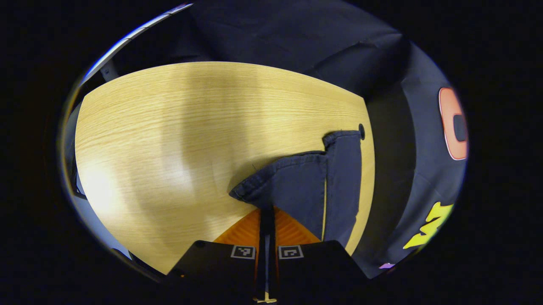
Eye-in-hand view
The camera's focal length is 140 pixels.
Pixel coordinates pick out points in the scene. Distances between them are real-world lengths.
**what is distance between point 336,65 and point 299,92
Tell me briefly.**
Between point 336,65 and point 299,92, the distance is 15.3 in.

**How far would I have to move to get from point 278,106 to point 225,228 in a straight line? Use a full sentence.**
The vector from point 278,106 to point 225,228 has a length of 8.3 in.

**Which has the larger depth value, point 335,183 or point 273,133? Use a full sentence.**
Checking point 335,183 against point 273,133, the farther from the camera turns out to be point 335,183.

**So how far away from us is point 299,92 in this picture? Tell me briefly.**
The depth of point 299,92 is 8.3 in.

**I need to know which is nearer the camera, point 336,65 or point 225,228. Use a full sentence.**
Of the two, point 336,65 and point 225,228, the one nearest the camera is point 225,228.

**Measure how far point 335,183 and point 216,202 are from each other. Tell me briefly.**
The estimated distance from point 216,202 to point 335,183 is 9.5 in.

